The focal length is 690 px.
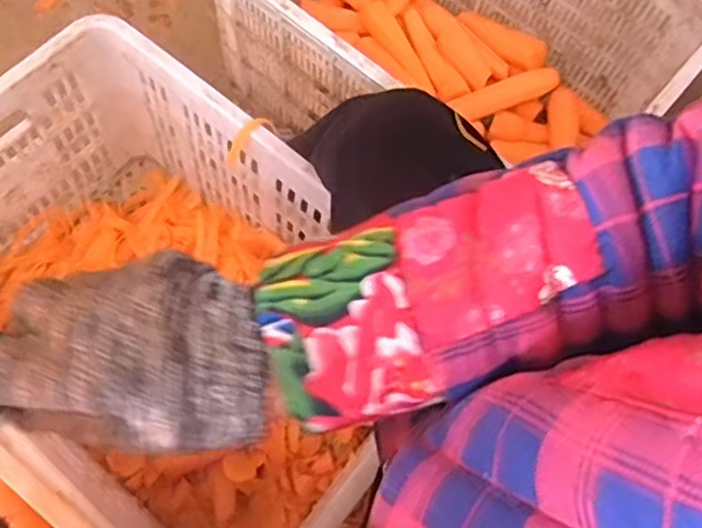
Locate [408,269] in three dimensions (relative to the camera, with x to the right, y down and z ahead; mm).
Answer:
(24, 2, 290)

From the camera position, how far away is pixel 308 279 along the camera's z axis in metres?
0.290

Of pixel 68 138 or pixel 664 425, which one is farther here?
pixel 68 138

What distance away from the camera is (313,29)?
726 mm

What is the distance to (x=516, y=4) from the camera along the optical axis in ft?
3.167

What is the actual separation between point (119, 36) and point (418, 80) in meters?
0.422

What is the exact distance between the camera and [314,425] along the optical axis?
29.9cm

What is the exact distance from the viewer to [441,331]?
286 mm

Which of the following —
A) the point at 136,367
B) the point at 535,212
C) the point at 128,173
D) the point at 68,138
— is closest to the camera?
the point at 136,367

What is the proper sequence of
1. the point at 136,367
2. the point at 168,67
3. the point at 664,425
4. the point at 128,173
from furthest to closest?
the point at 128,173
the point at 168,67
the point at 136,367
the point at 664,425

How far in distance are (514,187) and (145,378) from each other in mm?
170

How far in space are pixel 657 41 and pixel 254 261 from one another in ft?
1.853

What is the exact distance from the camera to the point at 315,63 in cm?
79.6

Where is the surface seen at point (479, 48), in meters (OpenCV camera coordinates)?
(0.184, -0.311, 0.977)

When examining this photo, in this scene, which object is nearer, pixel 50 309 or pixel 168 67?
pixel 50 309

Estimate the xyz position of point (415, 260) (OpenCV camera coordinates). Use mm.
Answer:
(27, -2, 291)

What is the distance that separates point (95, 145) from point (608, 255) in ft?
2.417

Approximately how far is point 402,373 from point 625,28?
0.753 m

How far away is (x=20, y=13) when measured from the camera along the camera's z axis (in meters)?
1.031

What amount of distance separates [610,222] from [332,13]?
2.593 feet

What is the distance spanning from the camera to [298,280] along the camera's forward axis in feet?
0.955

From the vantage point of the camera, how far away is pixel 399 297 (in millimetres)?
286
